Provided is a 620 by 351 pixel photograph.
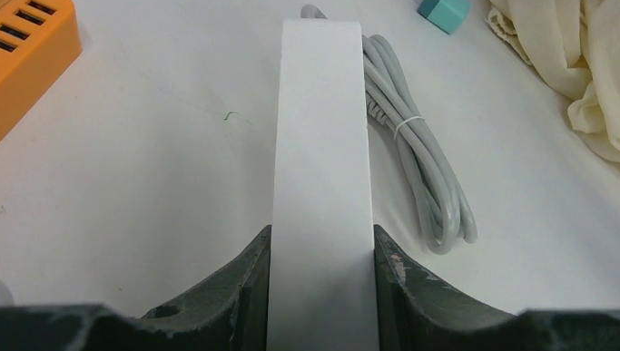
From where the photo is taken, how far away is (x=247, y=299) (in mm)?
82

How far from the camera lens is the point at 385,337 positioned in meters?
0.099

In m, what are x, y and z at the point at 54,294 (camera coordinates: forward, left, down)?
(0.170, 0.109, 0.051)

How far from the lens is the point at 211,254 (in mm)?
203

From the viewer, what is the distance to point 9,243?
174 mm

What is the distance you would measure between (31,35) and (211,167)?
10.4 cm

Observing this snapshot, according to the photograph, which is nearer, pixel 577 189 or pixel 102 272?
pixel 102 272

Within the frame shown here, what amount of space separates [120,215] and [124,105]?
0.068 m

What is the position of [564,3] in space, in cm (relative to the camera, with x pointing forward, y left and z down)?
(39.6, -26.5, -18.0)

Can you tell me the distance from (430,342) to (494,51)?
452 millimetres

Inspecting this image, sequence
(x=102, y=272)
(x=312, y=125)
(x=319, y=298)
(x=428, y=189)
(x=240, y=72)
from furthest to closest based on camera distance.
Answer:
(x=240, y=72) > (x=428, y=189) > (x=102, y=272) > (x=312, y=125) > (x=319, y=298)

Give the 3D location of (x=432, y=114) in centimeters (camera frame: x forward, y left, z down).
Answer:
(33.1, -10.5, -5.2)

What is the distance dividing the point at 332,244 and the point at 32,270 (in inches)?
5.50

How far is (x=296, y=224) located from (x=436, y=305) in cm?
5.2

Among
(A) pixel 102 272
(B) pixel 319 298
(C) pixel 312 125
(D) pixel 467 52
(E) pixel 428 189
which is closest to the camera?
(B) pixel 319 298

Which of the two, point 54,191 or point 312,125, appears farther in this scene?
point 54,191

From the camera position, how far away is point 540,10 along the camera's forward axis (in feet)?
1.328

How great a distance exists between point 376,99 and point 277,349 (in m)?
0.208

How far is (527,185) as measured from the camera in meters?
0.333

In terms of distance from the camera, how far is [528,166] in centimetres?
34.7

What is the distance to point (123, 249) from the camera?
0.189 meters

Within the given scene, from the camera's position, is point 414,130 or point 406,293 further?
point 414,130

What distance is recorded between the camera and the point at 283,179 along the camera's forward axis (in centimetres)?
12.3
